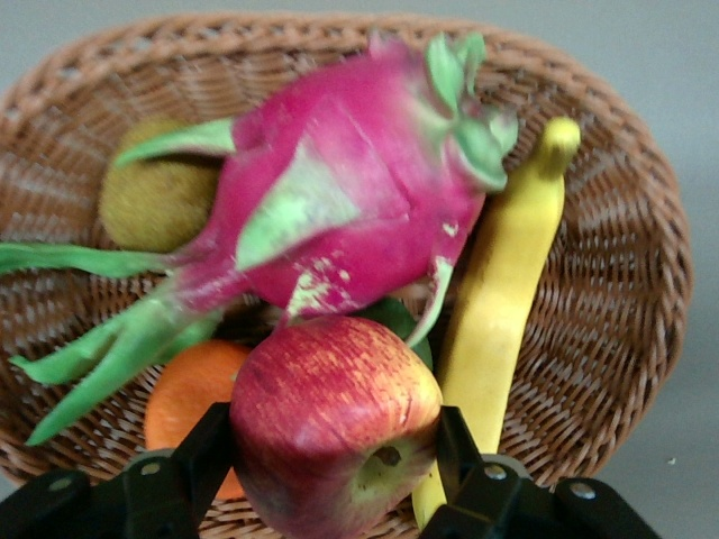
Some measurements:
Of the red apple seen at x=331, y=416 and the spot at pixel x=611, y=432, the one farther from the camera is the spot at pixel x=611, y=432.
